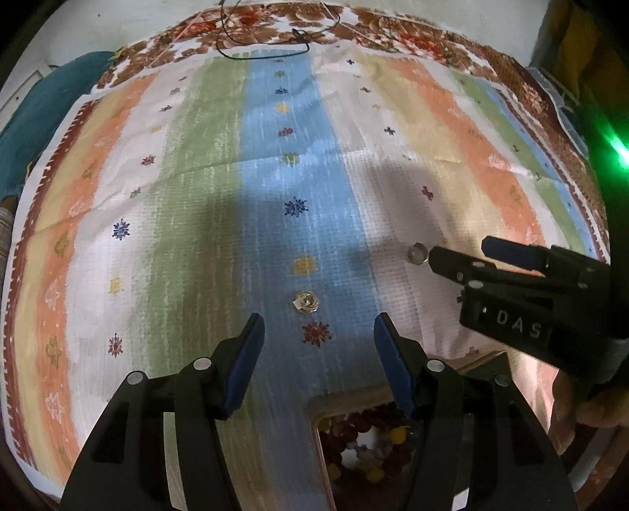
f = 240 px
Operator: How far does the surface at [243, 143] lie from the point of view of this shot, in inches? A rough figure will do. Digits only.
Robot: 10
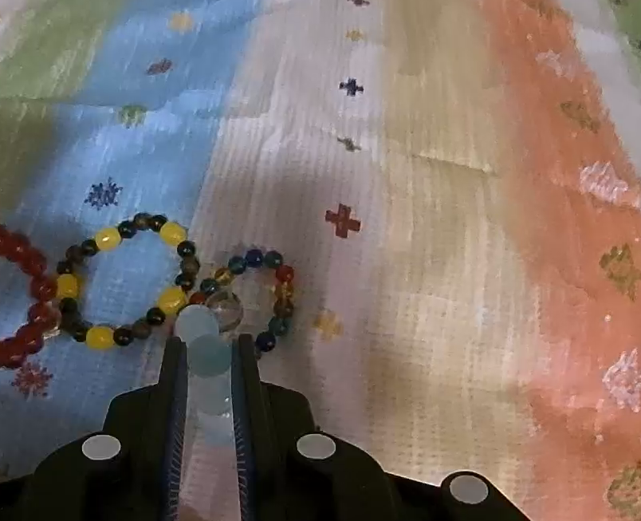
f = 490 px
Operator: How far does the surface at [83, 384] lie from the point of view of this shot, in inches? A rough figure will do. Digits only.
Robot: 8
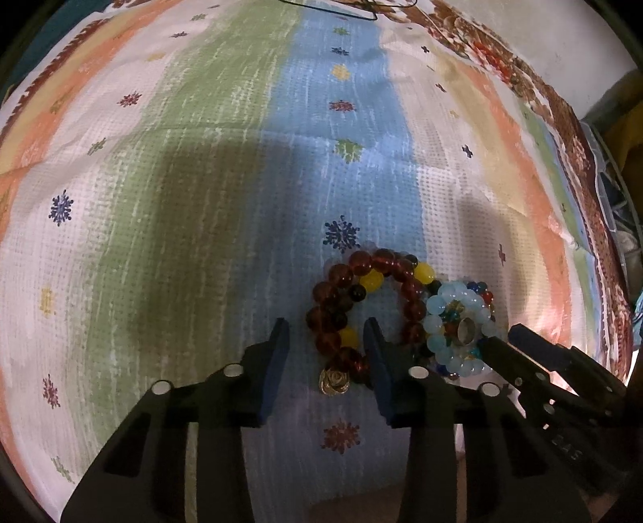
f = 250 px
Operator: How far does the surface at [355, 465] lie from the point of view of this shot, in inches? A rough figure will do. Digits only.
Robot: 4
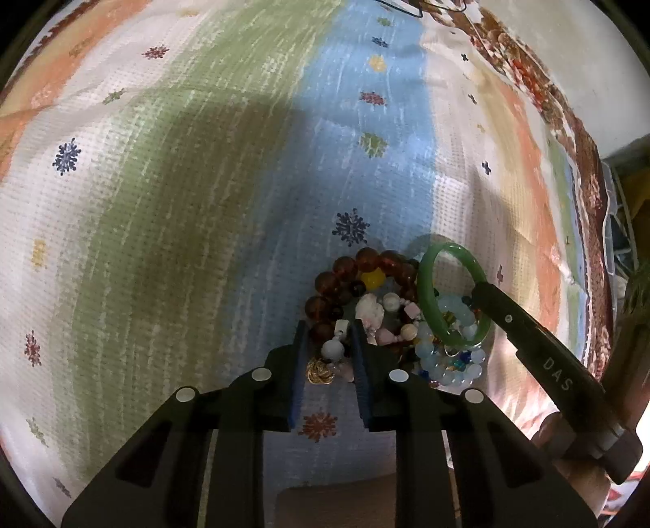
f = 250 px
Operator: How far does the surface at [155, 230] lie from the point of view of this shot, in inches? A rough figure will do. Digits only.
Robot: 4
